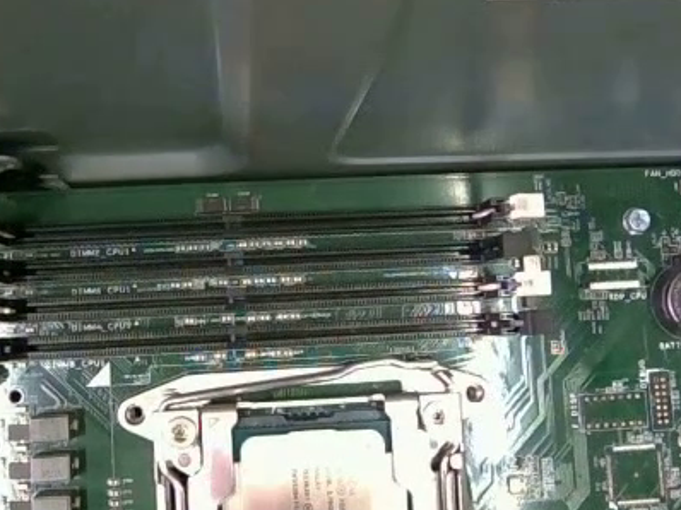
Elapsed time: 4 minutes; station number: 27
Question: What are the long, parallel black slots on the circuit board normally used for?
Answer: They are normally used for installing memory modules in a computer.

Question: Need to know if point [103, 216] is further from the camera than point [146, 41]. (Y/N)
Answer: Y.

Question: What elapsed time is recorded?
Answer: The recorded elapsed time is 4 minutes.

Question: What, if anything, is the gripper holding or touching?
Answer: No gripper is visible in the photo, so nothing can be seen being held or touched.

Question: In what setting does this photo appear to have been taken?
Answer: Over a green computer circuit board

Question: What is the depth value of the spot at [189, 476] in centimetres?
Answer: 17.4 cm.

